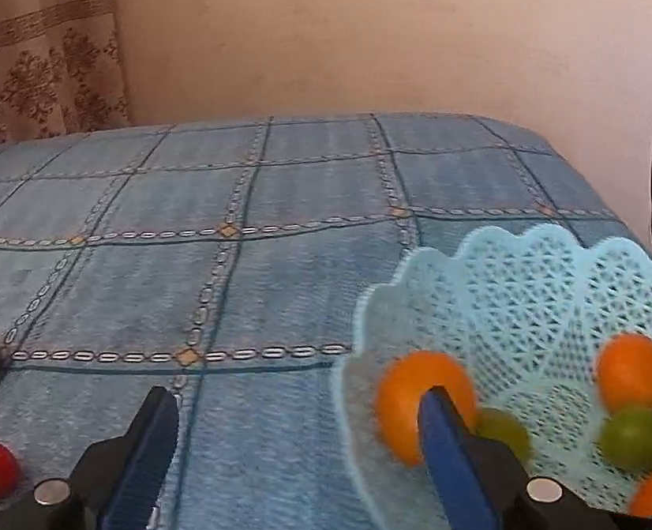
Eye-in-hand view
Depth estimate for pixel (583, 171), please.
~1.254 metres
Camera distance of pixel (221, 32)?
~1.091 metres
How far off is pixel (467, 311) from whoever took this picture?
~0.226 metres
